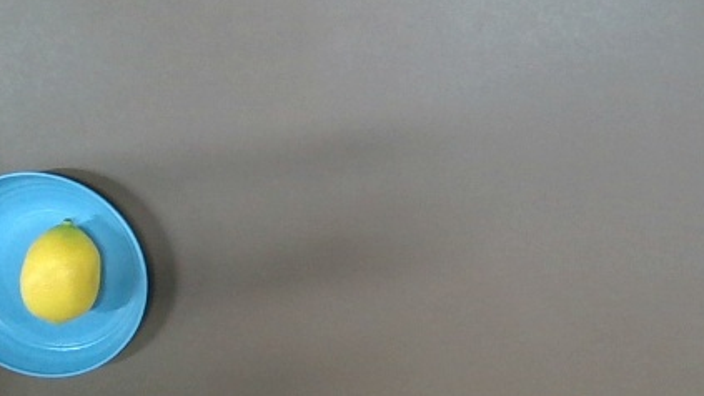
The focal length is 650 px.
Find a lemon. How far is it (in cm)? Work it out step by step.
Pixel: (64, 260)
Endpoints: (27, 309), (93, 243)
Apparent size = sqrt((93 - 27)^2 + (309 - 243)^2) = 93 px
Actual size: about 7.9 cm
Depth = focal length * actual size / apparent size = 650 * 7.9 / 93 = 55.2 cm
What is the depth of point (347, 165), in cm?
58.9
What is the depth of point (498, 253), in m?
0.60
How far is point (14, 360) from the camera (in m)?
0.62
